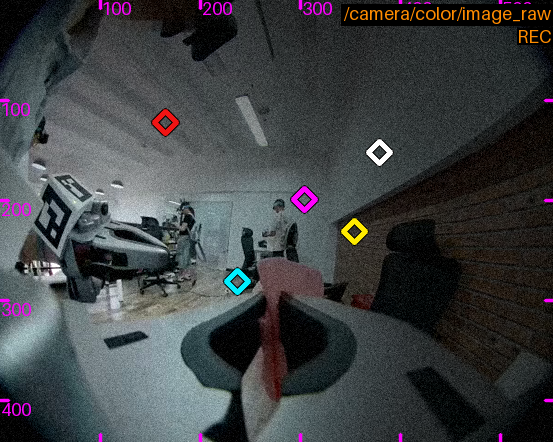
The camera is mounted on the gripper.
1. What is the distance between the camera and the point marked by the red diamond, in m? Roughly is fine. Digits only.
2.3
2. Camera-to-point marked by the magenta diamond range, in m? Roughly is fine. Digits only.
3.4
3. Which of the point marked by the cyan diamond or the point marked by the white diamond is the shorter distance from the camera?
point marked by the white diamond
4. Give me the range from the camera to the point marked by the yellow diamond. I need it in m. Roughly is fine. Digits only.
2.0
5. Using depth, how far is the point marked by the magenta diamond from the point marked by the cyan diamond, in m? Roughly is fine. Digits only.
2.5
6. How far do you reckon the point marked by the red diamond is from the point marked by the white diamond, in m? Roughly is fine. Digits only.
4.2
